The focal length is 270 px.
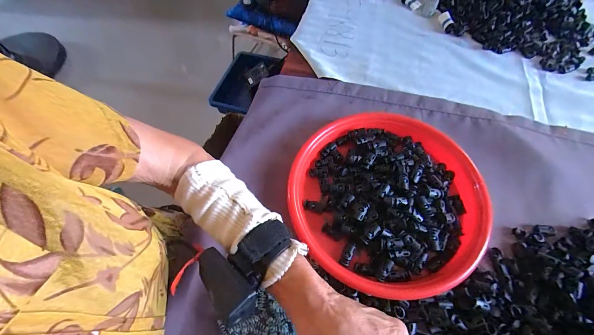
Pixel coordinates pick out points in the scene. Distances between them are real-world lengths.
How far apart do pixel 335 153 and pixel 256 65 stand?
669 mm

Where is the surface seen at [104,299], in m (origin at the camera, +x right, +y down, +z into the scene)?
(-0.143, 0.098, 0.198)

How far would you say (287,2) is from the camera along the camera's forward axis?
93.9 cm

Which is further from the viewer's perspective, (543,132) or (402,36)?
(402,36)

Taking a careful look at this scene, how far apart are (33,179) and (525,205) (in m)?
0.513

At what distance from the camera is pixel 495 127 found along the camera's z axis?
420 millimetres

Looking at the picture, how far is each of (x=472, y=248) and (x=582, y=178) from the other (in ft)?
0.697

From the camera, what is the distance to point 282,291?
23.4cm

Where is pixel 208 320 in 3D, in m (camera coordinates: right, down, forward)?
(-0.105, 0.181, 0.317)

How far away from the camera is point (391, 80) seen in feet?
1.621

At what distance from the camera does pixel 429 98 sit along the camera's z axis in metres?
0.454

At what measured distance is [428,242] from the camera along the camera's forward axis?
32.9 centimetres

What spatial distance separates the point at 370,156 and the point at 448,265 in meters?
0.169

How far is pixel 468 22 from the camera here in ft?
1.776

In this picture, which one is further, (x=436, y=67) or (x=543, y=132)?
(x=436, y=67)

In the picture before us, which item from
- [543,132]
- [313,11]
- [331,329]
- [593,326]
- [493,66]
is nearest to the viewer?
[331,329]

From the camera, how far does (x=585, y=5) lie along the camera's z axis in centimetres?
55.3

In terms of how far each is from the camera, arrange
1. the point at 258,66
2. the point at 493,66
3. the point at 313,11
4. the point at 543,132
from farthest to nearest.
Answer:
the point at 258,66, the point at 313,11, the point at 493,66, the point at 543,132

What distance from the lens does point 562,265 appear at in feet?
1.009

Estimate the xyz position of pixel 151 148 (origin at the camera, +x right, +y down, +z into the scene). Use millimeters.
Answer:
(-139, -18, 255)

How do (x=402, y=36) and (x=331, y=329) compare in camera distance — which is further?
(x=402, y=36)

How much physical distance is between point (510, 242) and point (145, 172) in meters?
0.436

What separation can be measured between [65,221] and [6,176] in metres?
0.041
